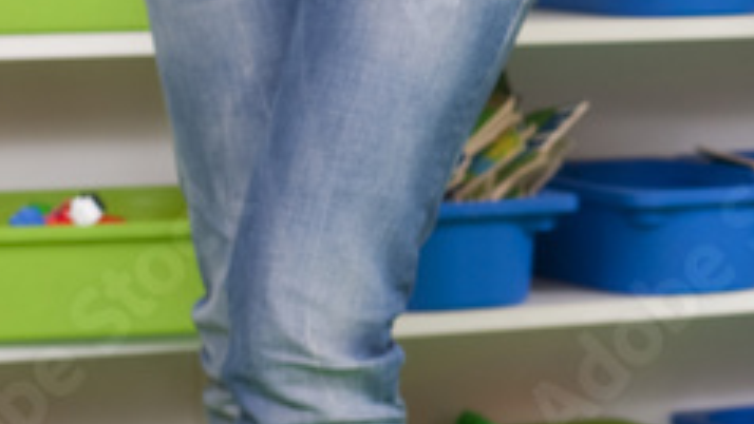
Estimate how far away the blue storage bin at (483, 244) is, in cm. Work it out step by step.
Edges: (412, 307), (575, 200)
True size: about 18.7 cm
Size in pixels = sqrt((575 - 412)^2 + (307 - 200)^2) = 195 px
Focal length: about 3300 px
Depth = focal length * true size / size in pixels = 3300 * 18.7 / 195 = 316.5 cm
